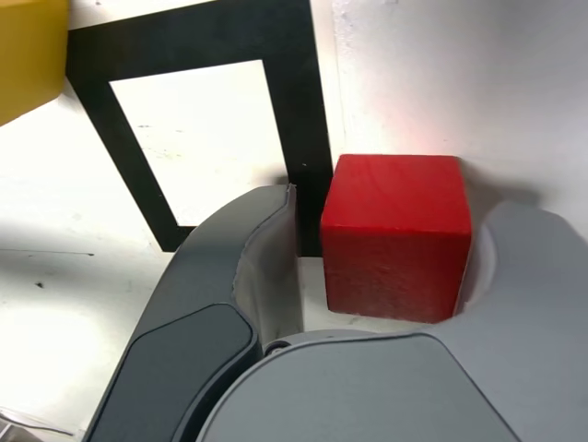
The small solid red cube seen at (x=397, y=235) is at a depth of 9.6 cm.
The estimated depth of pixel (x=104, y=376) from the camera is 33.7 cm.
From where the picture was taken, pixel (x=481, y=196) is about 12.8 cm away.
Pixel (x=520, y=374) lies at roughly 5.4 cm from the camera.
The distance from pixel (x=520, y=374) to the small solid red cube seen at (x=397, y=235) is 4.6 cm.
